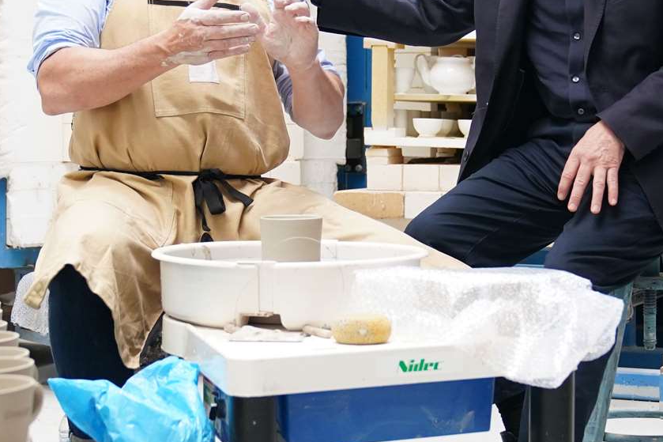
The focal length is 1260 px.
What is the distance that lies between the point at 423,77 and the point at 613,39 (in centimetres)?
208

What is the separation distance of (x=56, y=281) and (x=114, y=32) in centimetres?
70

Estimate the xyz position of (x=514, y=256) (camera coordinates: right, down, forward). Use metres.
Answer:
(0.49, 0.10, 3.42)

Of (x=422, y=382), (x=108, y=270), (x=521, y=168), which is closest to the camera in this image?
(x=422, y=382)

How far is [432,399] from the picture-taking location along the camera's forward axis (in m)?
2.13

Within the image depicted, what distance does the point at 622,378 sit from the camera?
4.82 metres

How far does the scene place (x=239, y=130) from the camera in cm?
314

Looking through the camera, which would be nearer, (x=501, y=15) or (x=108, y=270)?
(x=108, y=270)

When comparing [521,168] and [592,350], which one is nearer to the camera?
[592,350]

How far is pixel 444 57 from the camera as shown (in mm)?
5225

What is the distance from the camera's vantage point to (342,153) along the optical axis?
591 cm

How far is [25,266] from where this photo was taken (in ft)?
16.6

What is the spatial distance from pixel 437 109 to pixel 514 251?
6.79ft

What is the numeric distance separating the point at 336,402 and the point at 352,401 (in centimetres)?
3

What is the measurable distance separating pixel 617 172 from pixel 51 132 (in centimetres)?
258

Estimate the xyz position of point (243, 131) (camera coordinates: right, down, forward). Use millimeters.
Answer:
(-219, -223, 3143)

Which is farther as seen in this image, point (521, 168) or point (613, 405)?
point (613, 405)

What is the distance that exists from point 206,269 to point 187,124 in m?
0.90

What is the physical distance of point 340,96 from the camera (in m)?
3.39

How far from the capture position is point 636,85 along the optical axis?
3183mm

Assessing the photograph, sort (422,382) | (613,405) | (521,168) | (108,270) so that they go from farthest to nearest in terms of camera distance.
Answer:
1. (613,405)
2. (521,168)
3. (108,270)
4. (422,382)

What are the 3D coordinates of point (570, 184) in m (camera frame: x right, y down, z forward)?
(0.60, -0.09, 3.19)

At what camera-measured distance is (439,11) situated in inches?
144
